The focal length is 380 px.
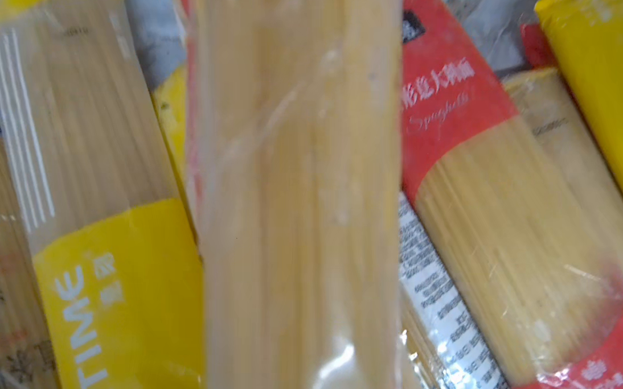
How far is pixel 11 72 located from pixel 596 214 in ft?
1.060

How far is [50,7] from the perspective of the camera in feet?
0.710

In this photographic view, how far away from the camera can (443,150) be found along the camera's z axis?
0.203 meters

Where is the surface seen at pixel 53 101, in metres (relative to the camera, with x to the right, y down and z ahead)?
(-0.130, -0.044, 0.198)

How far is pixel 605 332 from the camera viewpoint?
6.88 inches

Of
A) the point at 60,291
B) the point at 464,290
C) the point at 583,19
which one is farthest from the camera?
the point at 583,19

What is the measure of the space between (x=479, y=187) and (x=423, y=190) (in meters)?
0.028

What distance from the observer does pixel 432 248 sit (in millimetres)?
203

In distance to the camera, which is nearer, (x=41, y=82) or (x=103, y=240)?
(x=103, y=240)

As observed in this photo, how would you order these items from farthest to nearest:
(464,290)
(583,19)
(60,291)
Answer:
(583,19), (464,290), (60,291)

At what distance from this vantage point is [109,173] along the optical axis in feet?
0.626

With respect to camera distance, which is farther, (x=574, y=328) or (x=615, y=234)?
(x=615, y=234)

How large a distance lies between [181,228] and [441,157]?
0.454ft

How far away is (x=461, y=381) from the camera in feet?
0.595

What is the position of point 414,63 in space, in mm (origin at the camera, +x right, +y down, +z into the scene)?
(58, -68, 216)

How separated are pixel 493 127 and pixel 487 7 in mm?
126

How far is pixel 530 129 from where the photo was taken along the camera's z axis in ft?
0.695

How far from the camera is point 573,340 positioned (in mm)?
175

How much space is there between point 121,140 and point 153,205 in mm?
38

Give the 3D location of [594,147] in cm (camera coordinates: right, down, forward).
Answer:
(16.8, -2.6, 22.4)

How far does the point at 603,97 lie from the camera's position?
21.6cm

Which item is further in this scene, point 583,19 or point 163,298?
point 583,19

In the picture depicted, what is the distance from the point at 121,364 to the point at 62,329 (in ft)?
0.110
